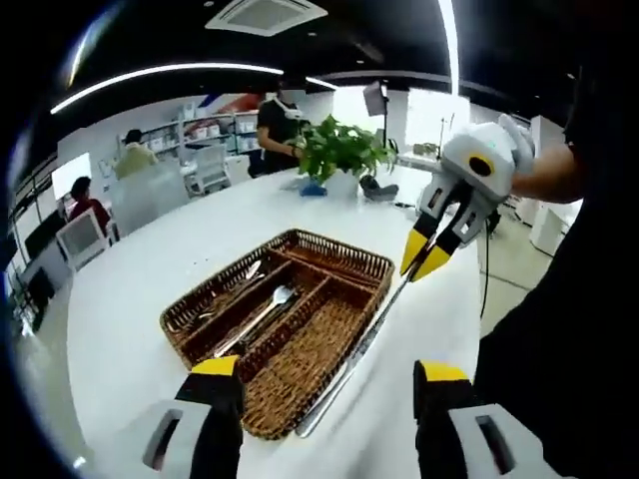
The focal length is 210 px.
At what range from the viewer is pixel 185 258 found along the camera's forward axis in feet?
1.500

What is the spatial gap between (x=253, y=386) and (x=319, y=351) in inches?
4.10

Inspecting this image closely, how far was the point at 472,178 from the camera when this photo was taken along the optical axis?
0.543 ft

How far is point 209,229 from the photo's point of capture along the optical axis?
23.55 inches

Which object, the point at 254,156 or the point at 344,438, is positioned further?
the point at 254,156

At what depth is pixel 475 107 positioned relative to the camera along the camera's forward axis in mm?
3012

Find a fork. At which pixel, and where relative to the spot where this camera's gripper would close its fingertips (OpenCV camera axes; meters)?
[265,309], offset (-0.109, 0.032, 0.205)

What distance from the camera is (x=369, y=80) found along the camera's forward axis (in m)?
3.862

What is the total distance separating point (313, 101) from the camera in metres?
4.924

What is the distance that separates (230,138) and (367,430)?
5.106 metres

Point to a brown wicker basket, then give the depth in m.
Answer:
(334, 247), 0.439 m

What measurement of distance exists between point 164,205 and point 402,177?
1.449 metres

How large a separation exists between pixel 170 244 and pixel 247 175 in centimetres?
269.5

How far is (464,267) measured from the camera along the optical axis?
1.481 feet

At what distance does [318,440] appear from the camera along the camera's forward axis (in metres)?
0.173

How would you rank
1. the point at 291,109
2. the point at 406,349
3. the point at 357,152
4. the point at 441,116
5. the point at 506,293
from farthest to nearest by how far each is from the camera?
the point at 441,116, the point at 506,293, the point at 291,109, the point at 357,152, the point at 406,349

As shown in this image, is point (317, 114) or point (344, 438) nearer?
point (344, 438)

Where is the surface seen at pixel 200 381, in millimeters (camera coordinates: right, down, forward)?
(-63, 58, 73)

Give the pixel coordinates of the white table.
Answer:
(120, 299)

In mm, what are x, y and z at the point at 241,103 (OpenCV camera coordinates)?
(-2445, -4188, 4086)

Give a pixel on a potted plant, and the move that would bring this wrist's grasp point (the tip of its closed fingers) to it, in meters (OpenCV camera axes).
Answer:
[339, 150], offset (0.028, -0.423, 0.523)
